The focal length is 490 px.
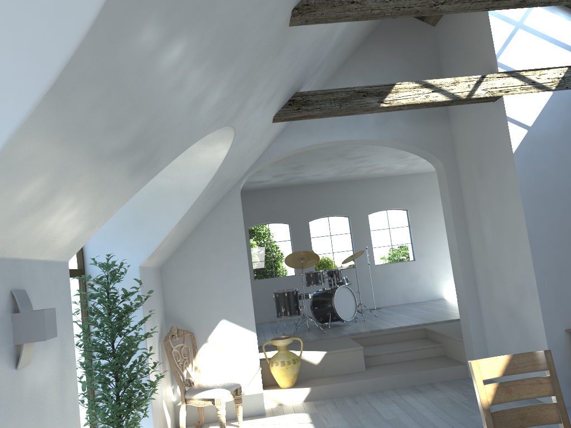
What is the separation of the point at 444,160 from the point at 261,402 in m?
3.69

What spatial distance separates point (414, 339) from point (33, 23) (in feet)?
23.4

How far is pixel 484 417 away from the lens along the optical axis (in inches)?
103

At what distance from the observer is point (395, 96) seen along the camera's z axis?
495cm

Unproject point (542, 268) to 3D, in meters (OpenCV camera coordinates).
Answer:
(2.52, 0.53, 4.84)

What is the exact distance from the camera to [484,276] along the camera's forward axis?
584cm

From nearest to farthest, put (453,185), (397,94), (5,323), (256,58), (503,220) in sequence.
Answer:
(5,323) → (256,58) → (397,94) → (503,220) → (453,185)

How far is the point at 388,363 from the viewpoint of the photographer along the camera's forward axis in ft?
22.5

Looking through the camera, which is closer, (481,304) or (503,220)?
(503,220)

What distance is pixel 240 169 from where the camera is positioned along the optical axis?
5.43 metres

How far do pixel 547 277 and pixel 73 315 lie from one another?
442cm

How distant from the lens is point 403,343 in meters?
7.36

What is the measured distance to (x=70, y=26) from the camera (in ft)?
4.60

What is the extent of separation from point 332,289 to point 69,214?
22.7 feet

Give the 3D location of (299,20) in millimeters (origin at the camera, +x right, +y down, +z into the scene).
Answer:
(86, -1170, 2993)

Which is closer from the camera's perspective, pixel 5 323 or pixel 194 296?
pixel 5 323

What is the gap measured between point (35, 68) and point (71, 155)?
493mm

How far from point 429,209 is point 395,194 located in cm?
87

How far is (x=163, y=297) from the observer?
5691mm

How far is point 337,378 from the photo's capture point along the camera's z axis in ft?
20.7

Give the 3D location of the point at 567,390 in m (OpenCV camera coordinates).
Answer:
(2.68, 1.68, 4.71)

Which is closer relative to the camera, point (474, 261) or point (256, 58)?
point (256, 58)

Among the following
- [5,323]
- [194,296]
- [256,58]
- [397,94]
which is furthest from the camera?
[194,296]
